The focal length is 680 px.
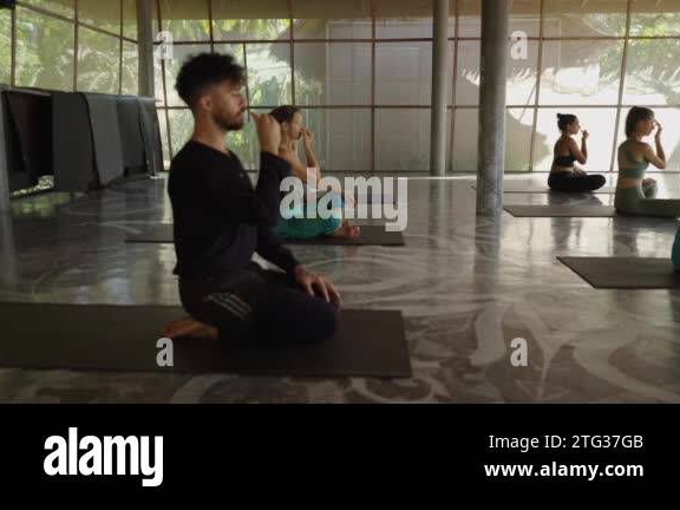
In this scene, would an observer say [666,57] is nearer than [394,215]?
No

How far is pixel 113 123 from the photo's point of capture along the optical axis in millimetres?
11614

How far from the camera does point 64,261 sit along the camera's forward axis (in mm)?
5923

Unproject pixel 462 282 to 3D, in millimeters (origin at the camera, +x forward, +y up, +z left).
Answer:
(5214, -213, -940)

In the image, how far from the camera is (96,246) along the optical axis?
661cm

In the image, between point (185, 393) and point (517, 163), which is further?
point (517, 163)

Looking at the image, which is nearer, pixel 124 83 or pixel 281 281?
pixel 281 281

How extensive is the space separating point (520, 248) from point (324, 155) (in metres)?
10.6

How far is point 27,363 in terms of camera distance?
343cm

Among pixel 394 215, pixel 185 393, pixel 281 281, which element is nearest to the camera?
pixel 185 393

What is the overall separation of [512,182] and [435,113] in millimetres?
2443

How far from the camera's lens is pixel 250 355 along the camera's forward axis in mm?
3497

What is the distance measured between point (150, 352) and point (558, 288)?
300 cm

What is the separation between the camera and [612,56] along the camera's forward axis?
1558 cm

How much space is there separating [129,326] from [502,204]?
21.4ft

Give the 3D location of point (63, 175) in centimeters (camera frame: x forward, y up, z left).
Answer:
(1009, 118, 411)

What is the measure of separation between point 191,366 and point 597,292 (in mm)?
3055

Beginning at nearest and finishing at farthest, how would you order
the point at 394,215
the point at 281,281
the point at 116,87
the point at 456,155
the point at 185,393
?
the point at 185,393, the point at 281,281, the point at 394,215, the point at 116,87, the point at 456,155

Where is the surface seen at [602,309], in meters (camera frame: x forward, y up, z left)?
(4.49, -0.36, -1.74)

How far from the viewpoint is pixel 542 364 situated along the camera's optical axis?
3508mm

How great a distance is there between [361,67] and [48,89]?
298 inches

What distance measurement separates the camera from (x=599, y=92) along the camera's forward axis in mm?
15773

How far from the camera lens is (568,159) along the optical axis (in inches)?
445
